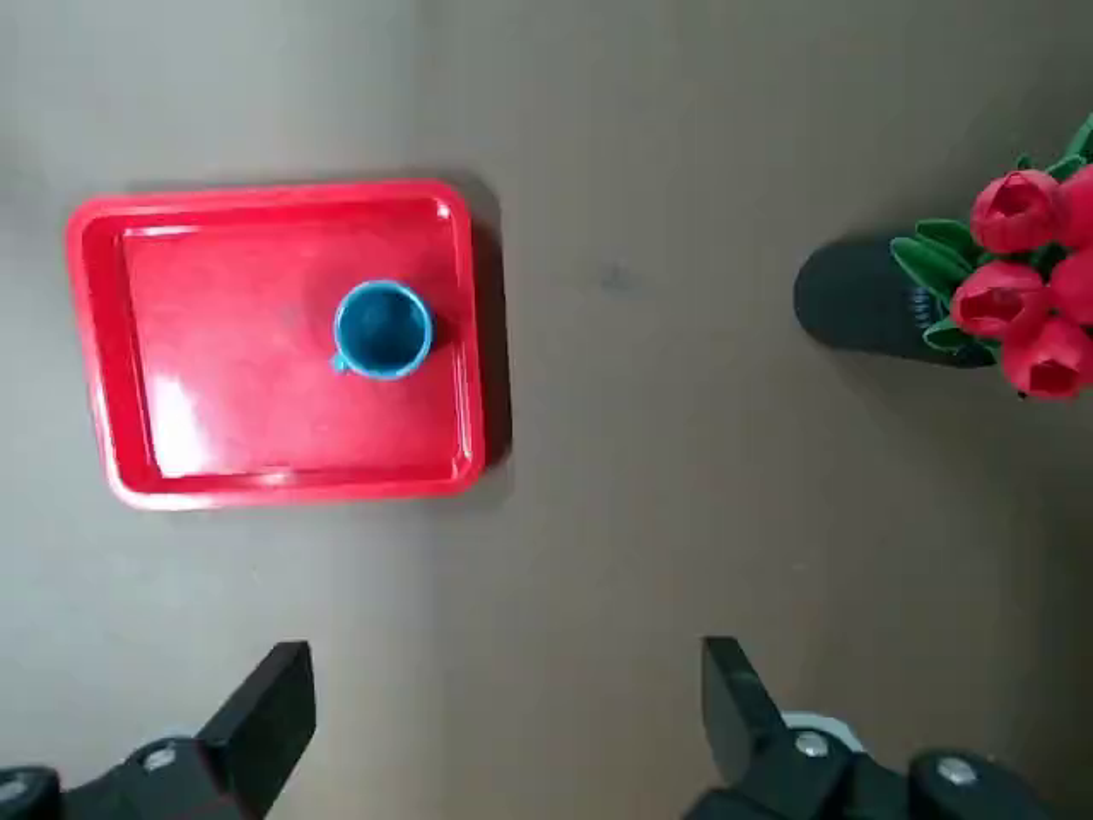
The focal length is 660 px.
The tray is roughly 33.1 centimeters across.
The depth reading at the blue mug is 56.6 centimeters.
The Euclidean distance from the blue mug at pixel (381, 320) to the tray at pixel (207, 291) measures 15.6 centimeters.
